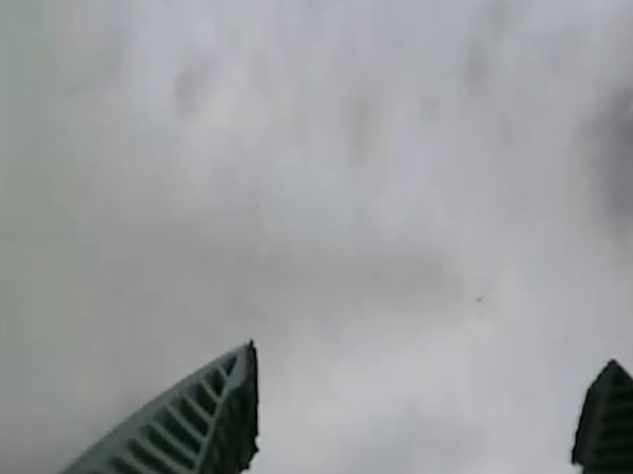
Depth of the spot at pixel 100,273 from the viewer? [centimeters] No need to be exact. Answer in a sentence.
Along the camera's viewing axis, the spot at pixel 100,273 is 16 centimeters out.

distance camera the spot at pixel 576,412
[centimeters] No need to be exact. Answer in a sentence.
The spot at pixel 576,412 appears at a camera distance of 15 centimeters.

Report the point-to-point distance between the spot at pixel 576,412 and the spot at pixel 76,358. [centimeters] No need to be exact. Answer in a sentence.
The actual distance between the spot at pixel 576,412 and the spot at pixel 76,358 is close to 11 centimeters.

Q: distance between the spot at pixel 100,273 and the spot at pixel 359,217? [centimeters] No need to be exact. Answer in a sentence.
From the spot at pixel 100,273 to the spot at pixel 359,217 it is 6 centimeters.

Estimate depth: the spot at pixel 49,276. [centimeters] No need to be exact. Answer in a sentence.
The distance between the camera and the spot at pixel 49,276 comes out to 16 centimeters.

